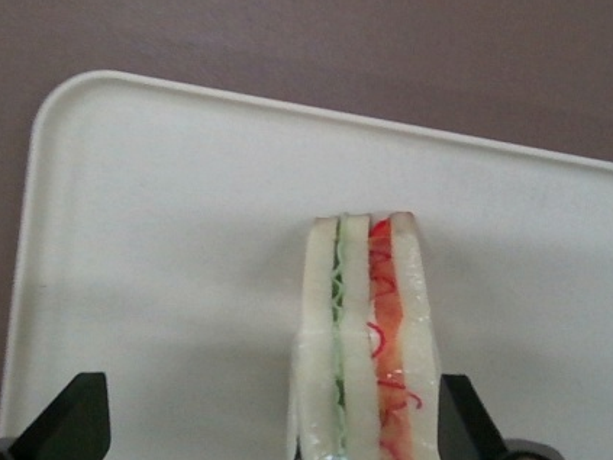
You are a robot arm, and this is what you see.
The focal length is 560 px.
Is the robot's tool lined up with the sandwich @ <364, 383>, allowing 2 cm of error? Answer: No
Forward gap along the tool axis between gripper tips and the sandwich @ <364, 383>? Give it in centimetres. Use a full sentence. Answer: Along where the gripper points, the separation between its tips and the sandwich @ <364, 383> is 2.5 cm.
